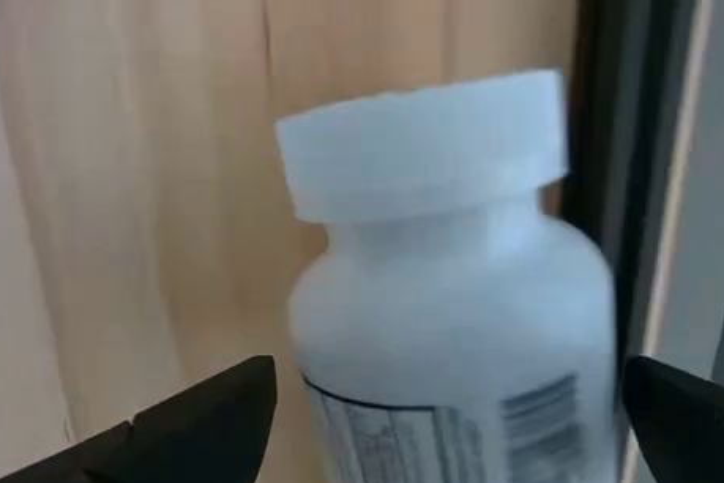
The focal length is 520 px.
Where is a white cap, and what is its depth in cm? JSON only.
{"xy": [437, 149], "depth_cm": 8.1}
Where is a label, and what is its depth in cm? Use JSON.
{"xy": [455, 479], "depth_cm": 9.4}
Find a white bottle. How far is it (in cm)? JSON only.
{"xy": [451, 308], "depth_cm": 8.7}
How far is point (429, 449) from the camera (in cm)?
9.2
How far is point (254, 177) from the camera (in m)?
0.129
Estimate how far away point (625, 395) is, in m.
0.108
